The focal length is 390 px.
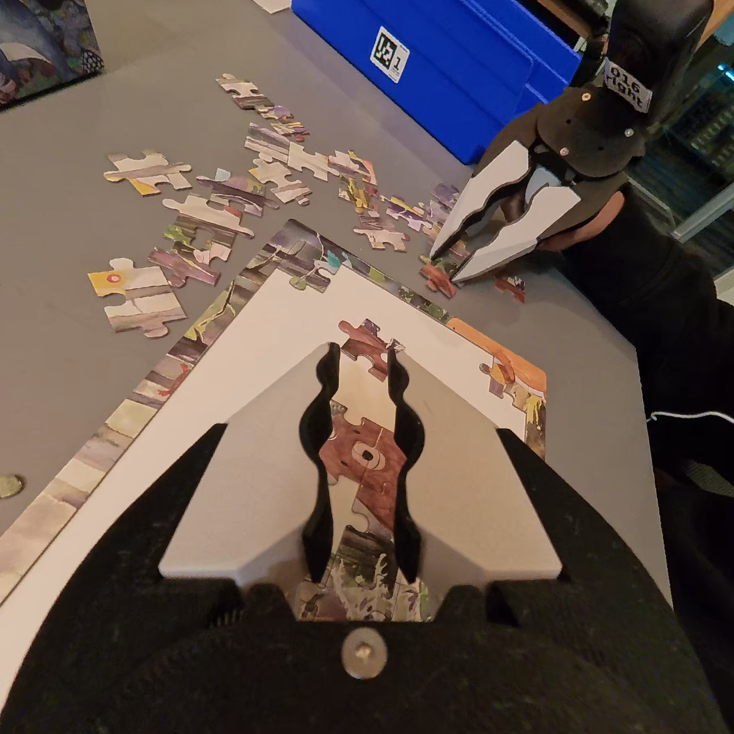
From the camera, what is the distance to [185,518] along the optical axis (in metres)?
0.07

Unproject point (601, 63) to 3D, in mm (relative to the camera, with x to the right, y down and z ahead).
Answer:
(735, -944, 1261)

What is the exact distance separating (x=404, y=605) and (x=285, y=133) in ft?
1.11

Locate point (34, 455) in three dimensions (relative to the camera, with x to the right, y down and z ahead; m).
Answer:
(-0.118, 0.032, 0.137)

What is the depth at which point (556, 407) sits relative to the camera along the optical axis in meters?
0.28

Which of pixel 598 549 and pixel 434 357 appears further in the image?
pixel 434 357

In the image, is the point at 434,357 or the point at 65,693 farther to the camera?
the point at 434,357

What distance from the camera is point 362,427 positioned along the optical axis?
199mm

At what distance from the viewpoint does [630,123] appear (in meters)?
0.28

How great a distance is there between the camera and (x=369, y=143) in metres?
0.37

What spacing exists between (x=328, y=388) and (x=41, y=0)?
280 millimetres

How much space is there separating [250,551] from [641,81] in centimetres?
32.7

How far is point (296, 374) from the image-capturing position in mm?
115

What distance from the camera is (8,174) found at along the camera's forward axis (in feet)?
0.64

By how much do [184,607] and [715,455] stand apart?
0.43m

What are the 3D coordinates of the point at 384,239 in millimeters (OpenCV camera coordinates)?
(13, -95, 299)

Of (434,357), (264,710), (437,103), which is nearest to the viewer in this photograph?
(264,710)

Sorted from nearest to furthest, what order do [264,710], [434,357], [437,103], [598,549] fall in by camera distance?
[264,710] → [598,549] → [434,357] → [437,103]

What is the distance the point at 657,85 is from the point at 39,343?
348 millimetres

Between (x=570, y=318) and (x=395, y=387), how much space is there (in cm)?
29.4

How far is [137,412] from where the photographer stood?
0.16 m

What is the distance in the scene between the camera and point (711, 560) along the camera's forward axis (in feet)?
0.79

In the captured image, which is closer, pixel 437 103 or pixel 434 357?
pixel 434 357
